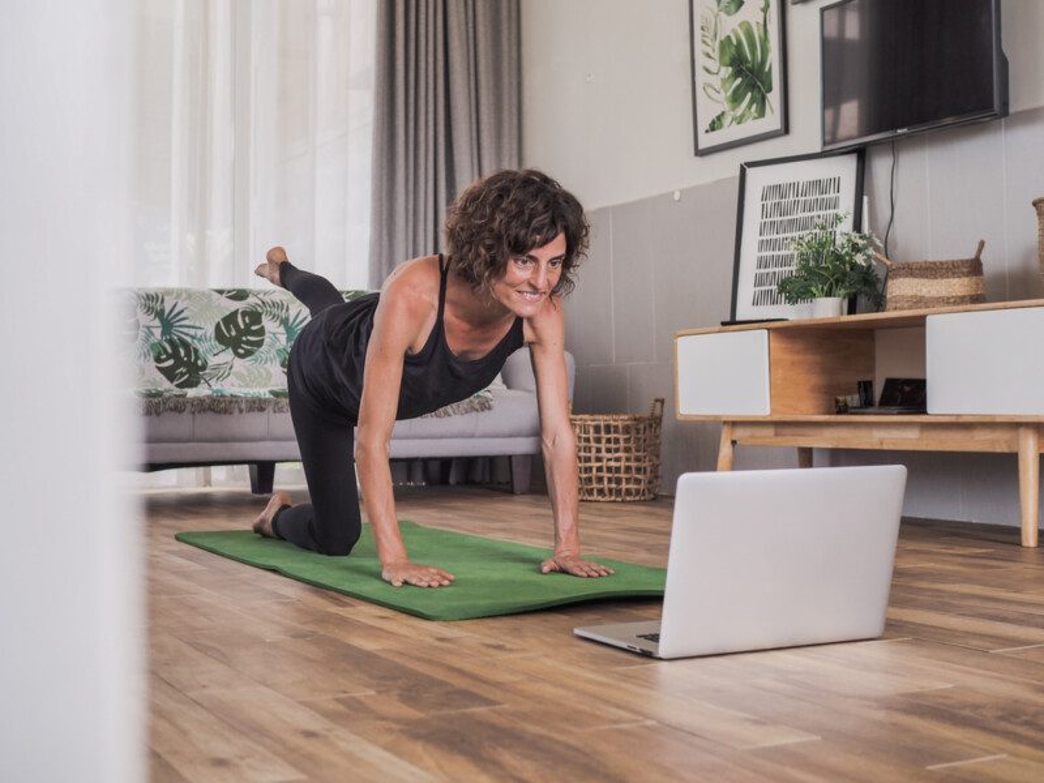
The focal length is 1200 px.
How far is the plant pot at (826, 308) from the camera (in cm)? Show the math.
Edges: (811, 308), (844, 306)
True size ≈ 9.9 cm
Size in pixels = √((844 − 811)² + (308 − 306)²) = 33 px
Depth = focal length × true size / size in pixels = 1200 × 9.9 / 33 = 360.0 cm
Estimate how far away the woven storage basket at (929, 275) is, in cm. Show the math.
Edges: (884, 286), (983, 273)
True size ≈ 26.8 cm
Size in pixels = √((983 − 884)² + (286 − 273)²) = 100 px
Depth = focal length × true size / size in pixels = 1200 × 26.8 / 100 = 321.6 cm
